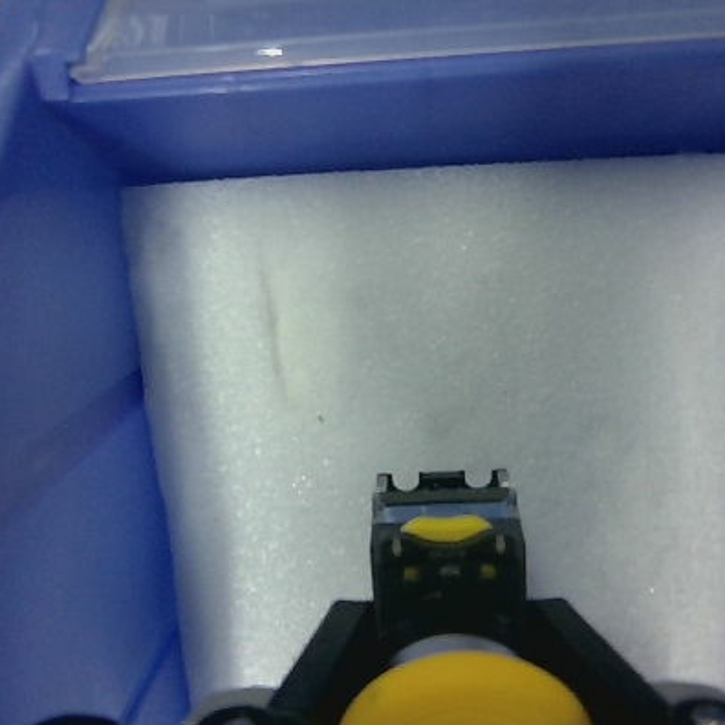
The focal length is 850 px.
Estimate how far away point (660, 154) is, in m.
0.224
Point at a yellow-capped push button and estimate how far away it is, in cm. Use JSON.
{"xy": [442, 530], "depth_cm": 15.6}
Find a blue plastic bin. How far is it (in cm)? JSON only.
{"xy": [2, 509], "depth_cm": 16.8}
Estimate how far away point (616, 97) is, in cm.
19.7
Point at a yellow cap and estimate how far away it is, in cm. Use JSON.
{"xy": [458, 713], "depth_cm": 11.7}
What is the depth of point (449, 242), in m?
0.229
